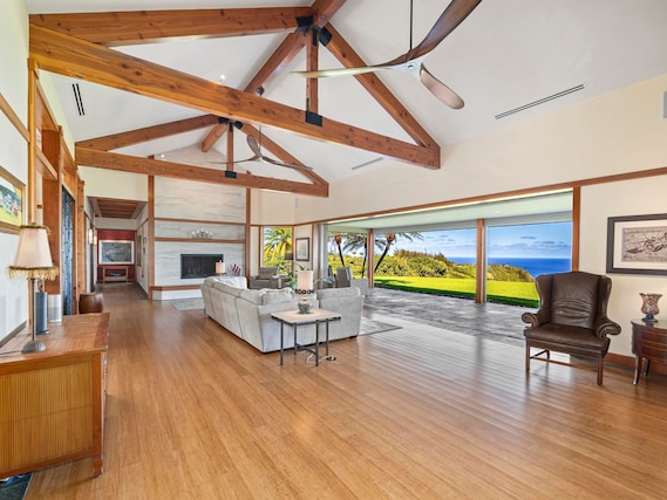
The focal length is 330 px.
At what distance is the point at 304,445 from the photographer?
2395mm

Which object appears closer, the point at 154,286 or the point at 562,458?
the point at 562,458

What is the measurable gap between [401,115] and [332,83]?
1.32 meters

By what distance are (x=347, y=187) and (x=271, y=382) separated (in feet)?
21.3

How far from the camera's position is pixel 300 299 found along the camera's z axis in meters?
4.88

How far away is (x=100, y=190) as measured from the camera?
29.7ft

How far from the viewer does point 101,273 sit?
1363 centimetres

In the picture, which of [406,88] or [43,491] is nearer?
[43,491]

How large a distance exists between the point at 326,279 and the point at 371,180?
3302 millimetres

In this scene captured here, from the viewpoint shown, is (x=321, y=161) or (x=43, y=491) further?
(x=321, y=161)

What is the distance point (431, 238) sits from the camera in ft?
41.9

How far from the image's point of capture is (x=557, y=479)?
201cm

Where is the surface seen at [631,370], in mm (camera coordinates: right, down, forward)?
(3523, 1428, 3848)

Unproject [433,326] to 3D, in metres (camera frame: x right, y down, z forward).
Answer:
(1.88, 1.43, 6.23)

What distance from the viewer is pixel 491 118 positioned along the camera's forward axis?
17.0 ft

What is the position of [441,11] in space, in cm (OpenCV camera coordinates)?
(125, -275, 381)

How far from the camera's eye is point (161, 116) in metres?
6.96

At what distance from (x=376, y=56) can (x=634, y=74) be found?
3.20 meters

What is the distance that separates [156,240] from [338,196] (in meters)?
5.33

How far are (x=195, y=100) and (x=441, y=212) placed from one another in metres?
6.19

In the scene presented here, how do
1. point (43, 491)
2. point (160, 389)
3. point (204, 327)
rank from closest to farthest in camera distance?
point (43, 491) < point (160, 389) < point (204, 327)

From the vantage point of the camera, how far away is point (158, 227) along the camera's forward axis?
9.70 metres

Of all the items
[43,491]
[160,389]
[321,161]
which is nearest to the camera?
[43,491]
